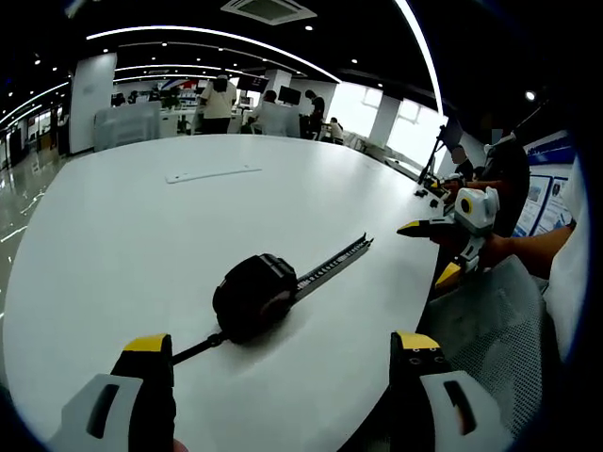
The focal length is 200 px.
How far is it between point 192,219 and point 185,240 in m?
0.058

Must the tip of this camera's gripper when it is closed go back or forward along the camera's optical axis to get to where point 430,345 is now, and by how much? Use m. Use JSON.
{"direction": "back", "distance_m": 0.043}

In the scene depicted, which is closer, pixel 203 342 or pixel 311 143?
pixel 203 342

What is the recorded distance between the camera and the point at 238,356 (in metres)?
0.177

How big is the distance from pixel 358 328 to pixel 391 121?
19.353 feet

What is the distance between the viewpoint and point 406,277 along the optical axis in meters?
0.348

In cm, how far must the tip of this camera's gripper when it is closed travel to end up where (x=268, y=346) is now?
10.2

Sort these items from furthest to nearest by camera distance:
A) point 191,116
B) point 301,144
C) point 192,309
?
point 191,116 > point 301,144 > point 192,309

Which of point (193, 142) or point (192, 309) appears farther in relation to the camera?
point (193, 142)

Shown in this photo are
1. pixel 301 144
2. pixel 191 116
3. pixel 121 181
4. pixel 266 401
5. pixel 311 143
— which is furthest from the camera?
pixel 191 116

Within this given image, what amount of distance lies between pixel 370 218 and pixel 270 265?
0.425m

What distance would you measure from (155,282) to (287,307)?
17.2 cm

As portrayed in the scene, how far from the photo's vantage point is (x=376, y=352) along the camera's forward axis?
0.686 feet

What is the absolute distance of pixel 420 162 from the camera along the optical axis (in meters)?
4.094

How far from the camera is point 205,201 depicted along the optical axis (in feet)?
1.271

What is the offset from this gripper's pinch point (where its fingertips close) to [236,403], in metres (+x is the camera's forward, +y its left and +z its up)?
(0.021, 0.053, -0.095)

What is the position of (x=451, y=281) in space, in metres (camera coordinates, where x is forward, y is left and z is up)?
(0.209, -0.229, -0.059)

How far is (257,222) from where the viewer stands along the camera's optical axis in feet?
1.221

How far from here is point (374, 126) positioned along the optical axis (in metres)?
4.666

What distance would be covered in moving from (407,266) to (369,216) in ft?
0.649

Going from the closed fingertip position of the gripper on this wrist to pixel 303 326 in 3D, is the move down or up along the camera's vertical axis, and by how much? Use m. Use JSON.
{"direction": "down", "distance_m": 0.046}

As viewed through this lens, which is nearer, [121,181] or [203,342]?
[203,342]

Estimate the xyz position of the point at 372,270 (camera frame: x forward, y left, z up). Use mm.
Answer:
(340, -152, -57)

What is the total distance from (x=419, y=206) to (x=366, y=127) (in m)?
5.365

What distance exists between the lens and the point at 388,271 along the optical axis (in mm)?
348

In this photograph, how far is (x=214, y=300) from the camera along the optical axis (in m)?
0.171

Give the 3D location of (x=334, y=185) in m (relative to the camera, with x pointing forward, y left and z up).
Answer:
(0.663, -0.159, 0.187)
